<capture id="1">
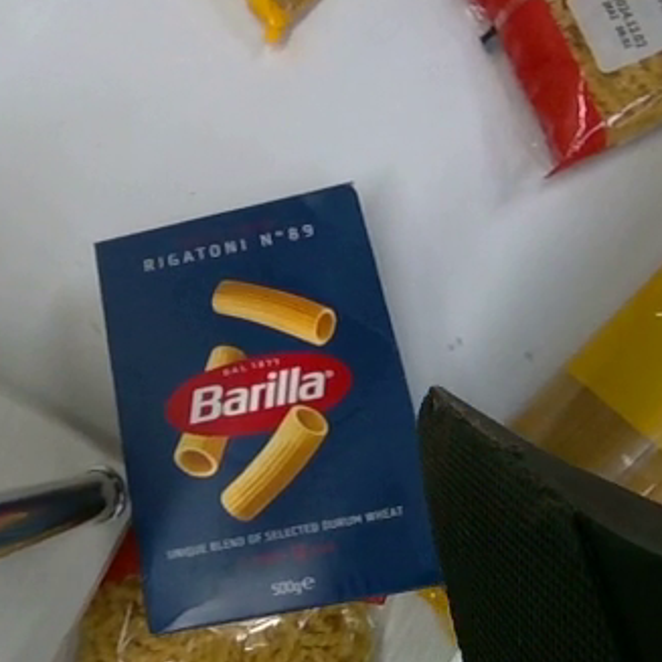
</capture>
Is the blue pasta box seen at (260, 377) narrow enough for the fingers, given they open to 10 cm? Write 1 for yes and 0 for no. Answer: 0
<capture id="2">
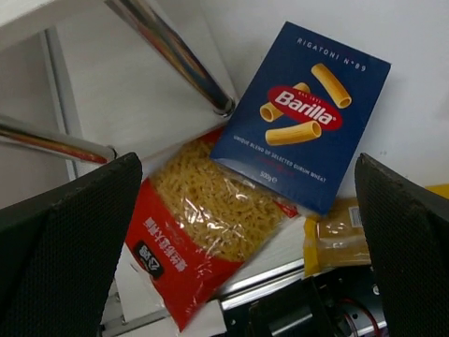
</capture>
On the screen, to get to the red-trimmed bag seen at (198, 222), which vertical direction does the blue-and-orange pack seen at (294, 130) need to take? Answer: Down.
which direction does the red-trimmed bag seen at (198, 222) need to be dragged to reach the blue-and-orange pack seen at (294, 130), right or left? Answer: Right.
